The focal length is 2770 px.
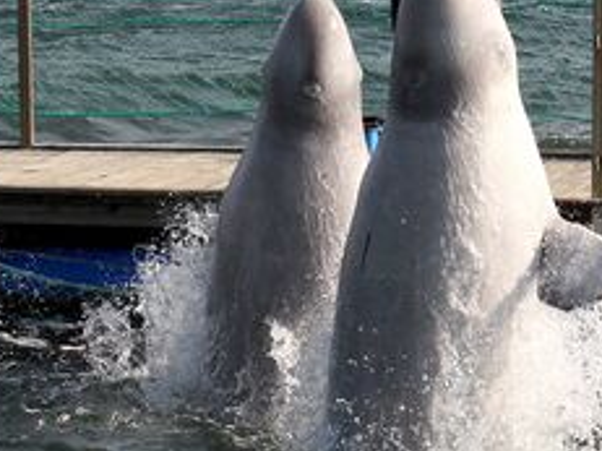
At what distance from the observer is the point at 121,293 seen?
13384mm

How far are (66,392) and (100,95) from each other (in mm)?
11289

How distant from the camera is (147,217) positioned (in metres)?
13.3

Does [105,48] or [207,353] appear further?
[105,48]

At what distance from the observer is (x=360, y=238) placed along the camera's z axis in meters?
9.05

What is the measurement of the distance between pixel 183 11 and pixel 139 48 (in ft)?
7.94

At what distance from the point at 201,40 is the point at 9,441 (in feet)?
48.4

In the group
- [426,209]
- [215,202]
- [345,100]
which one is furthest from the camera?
[215,202]

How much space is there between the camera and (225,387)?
433 inches

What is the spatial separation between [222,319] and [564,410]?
6.26 feet

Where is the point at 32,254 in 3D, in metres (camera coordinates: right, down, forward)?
(-1.30, 0.14, 13.53)

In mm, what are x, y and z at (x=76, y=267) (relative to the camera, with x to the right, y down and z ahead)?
(-1088, 202, 13540)

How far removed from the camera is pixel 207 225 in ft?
42.5

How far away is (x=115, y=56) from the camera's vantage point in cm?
2445

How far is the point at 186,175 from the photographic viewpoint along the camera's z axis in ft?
45.3

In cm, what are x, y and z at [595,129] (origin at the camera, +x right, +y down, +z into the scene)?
(139, -46, 1307)

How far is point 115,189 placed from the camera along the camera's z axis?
13315mm

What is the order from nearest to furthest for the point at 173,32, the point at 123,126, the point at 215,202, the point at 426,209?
1. the point at 426,209
2. the point at 215,202
3. the point at 123,126
4. the point at 173,32

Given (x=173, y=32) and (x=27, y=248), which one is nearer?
(x=27, y=248)

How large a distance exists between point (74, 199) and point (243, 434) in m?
2.97

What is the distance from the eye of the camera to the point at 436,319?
29.6 feet

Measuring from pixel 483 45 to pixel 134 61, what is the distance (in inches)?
601

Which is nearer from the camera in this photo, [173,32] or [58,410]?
[58,410]
